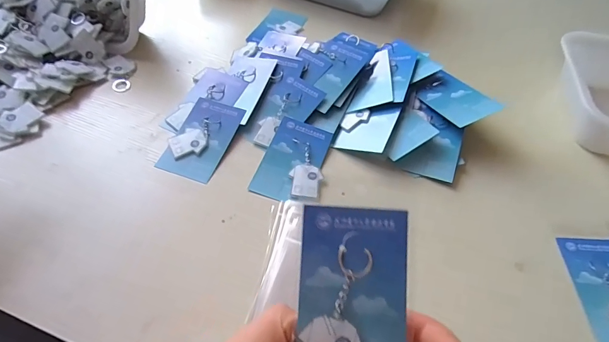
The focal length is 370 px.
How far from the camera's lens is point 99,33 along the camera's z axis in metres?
0.630

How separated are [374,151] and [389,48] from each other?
0.236 meters

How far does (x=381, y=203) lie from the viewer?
0.489 meters

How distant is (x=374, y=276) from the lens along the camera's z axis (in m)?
0.274

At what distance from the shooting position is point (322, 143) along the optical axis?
535mm

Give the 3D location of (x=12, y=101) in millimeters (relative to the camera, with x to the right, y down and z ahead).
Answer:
(-454, -108, 556)

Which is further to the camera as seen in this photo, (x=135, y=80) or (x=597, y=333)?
(x=135, y=80)

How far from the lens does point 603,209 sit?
1.696 ft

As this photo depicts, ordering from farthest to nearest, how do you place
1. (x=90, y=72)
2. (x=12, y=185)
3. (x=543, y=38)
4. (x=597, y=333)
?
(x=543, y=38)
(x=90, y=72)
(x=12, y=185)
(x=597, y=333)

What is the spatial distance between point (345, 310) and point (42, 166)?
473mm

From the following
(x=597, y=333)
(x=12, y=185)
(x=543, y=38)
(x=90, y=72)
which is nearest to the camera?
(x=597, y=333)

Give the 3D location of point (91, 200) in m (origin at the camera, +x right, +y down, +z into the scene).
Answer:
(-0.285, 0.040, 0.484)

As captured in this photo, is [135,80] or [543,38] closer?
[135,80]

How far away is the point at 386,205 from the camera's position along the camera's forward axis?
489 millimetres

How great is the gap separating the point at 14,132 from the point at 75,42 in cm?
19.5

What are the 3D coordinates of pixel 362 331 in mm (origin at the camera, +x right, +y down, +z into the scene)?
(42, 115, 267)

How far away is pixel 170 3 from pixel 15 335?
674mm

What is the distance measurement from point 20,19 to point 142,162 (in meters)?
0.394

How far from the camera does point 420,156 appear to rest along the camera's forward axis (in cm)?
53.0

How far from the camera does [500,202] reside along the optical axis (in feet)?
1.668

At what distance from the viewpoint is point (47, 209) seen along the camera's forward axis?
0.485 metres

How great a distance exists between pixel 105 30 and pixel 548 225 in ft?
2.521

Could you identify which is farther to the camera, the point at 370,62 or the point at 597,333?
the point at 370,62
